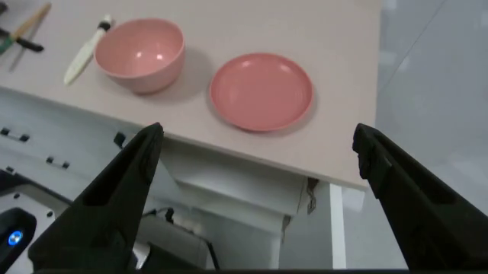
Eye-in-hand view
What does the bowl measure across? (in millimeters) around 152 mm
Give me the direct distance from the plate to the bowl. (in millimeters) around 235 mm
Could you estimate how far the plate is from the camera? (in millimeters) around 437 mm
